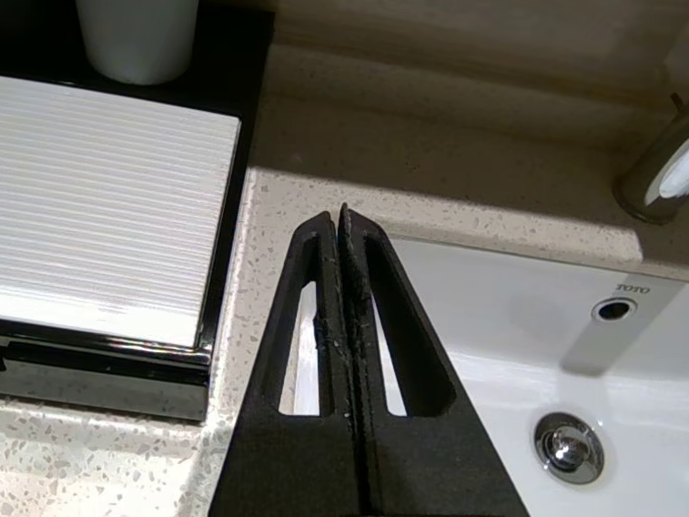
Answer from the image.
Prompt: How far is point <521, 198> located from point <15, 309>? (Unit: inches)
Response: 13.1

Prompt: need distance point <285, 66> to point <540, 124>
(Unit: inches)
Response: 7.7

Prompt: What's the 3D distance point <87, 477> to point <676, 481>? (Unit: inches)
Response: 17.6

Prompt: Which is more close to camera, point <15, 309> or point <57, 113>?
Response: point <15, 309>

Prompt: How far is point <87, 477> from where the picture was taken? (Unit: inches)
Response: 10.2

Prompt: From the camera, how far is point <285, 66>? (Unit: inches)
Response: 16.7

